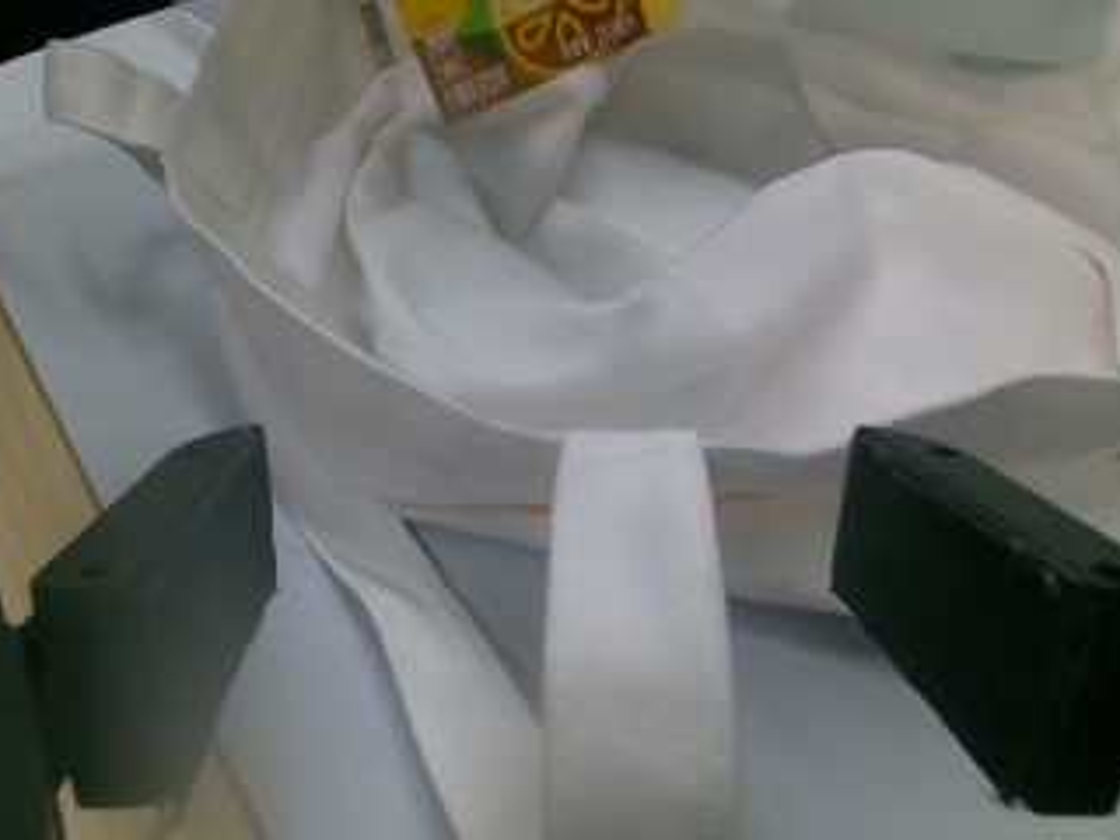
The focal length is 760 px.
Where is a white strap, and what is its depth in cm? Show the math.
Pixel: (638, 579)
Endpoints: (544, 637), (729, 637)
Apparent size = 729 - 544 = 185 px
True size ≈ 2.3 cm
Distance from the camera = focal length · true size / apparent size = 760 · 2.3 / 185 = 9.4 cm
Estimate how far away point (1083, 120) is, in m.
0.227
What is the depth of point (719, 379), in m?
0.171
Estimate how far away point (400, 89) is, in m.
0.271
